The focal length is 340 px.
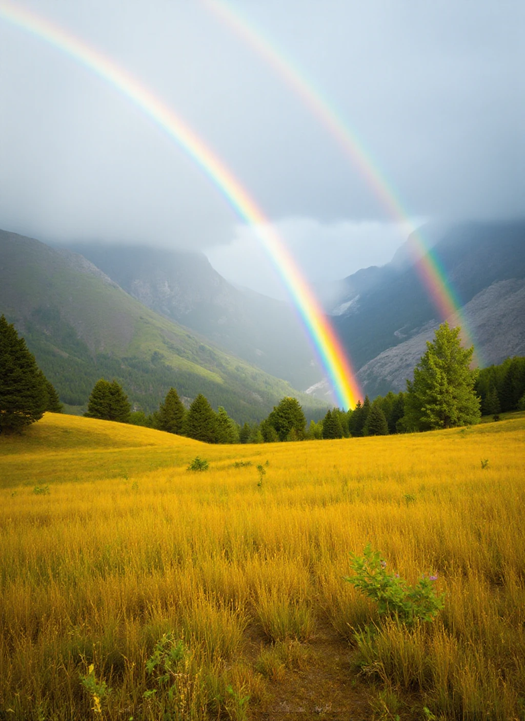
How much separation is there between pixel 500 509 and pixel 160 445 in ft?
126

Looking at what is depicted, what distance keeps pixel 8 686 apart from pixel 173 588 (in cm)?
168

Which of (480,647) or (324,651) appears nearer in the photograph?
(480,647)

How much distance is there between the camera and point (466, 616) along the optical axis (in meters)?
3.15

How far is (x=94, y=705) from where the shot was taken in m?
2.35

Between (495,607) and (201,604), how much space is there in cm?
279

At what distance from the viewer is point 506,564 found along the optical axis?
4.27 m

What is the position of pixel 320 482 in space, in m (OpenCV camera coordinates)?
(1.94, 4.09, 11.31)

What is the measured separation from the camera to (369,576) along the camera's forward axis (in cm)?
349

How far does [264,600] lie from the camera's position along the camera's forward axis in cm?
357

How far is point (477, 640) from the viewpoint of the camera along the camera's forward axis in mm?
2906

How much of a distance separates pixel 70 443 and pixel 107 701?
42.3 m

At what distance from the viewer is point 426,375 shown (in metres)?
37.6

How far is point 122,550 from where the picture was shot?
5.43 m

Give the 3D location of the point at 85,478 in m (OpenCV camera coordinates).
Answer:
(-9.81, 6.53, 18.80)

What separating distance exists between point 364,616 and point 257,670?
3.95 feet

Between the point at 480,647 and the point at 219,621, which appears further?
the point at 219,621

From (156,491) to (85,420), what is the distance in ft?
143

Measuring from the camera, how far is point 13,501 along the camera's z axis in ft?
35.5

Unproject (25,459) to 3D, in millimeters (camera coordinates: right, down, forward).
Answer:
(-20175, 8415, 28859)

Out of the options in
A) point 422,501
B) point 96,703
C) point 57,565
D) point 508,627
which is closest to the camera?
point 96,703

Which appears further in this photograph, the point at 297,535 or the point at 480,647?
the point at 297,535

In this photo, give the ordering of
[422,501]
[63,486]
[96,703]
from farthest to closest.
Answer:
[63,486] → [422,501] → [96,703]
